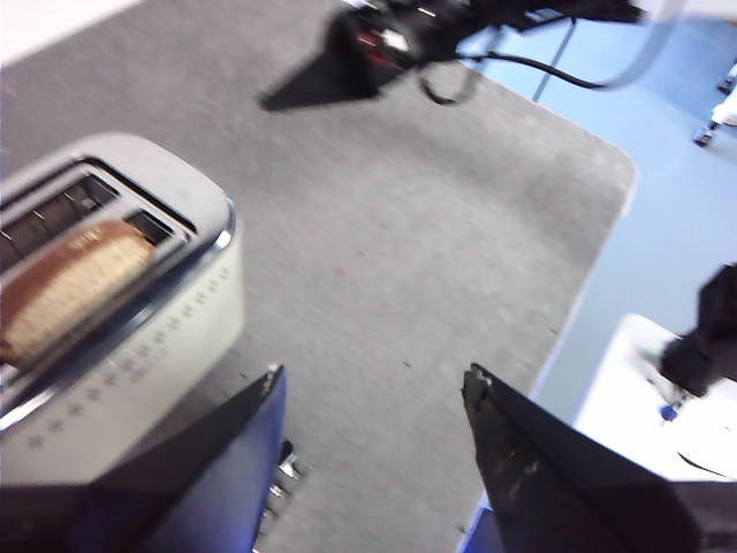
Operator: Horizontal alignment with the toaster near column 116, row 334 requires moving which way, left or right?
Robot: left
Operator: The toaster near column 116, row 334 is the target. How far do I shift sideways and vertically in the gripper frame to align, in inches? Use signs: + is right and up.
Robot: -6.5, -3.1
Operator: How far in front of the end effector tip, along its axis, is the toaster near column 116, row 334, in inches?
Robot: 7.2
